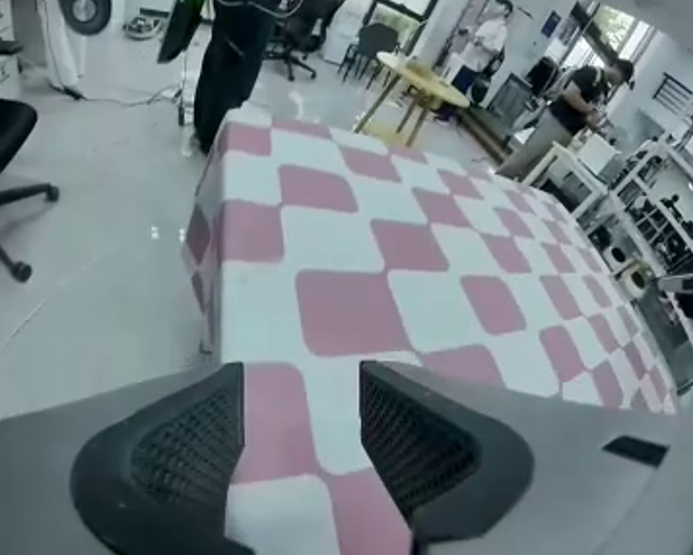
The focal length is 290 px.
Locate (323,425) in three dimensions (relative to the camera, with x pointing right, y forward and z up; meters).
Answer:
(-0.013, 0.189, -0.098)

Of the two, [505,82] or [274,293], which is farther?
[505,82]

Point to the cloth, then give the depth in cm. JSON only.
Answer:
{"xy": [396, 253], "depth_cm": 31.7}

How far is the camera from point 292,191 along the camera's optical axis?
0.987 ft

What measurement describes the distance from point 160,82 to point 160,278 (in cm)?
184.5

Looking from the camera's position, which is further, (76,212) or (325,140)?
(76,212)

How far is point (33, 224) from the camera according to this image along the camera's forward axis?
2.733 ft

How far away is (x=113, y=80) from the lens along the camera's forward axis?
1.51 m

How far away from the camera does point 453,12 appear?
3655mm

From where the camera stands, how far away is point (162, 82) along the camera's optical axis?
173.5cm

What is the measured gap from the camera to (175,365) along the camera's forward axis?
0.92 meters

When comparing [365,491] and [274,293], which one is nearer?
[365,491]

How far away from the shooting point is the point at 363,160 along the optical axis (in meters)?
0.40

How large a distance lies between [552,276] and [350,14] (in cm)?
461.9

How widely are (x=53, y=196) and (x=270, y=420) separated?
4.934ft

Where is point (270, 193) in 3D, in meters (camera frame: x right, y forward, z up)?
(-0.077, 0.285, 0.086)

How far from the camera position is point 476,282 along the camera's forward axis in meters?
0.35

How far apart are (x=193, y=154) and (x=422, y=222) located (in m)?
1.60
